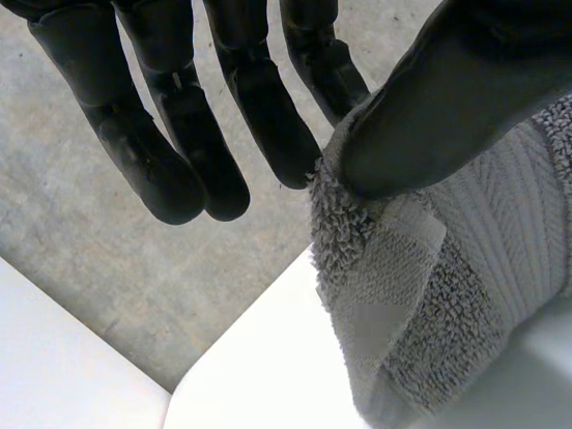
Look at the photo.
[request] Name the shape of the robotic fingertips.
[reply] rounded
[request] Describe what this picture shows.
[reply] A black robotic hand holds a grey towel beside white surfaces, with a mottled grey floor below.
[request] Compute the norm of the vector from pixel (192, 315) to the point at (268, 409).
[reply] 30 centimetres
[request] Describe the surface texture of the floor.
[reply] mottled, like concrete
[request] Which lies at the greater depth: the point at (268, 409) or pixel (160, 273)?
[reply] pixel (160, 273)
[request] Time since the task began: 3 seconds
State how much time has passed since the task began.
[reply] 3 seconds have passed since the task began.
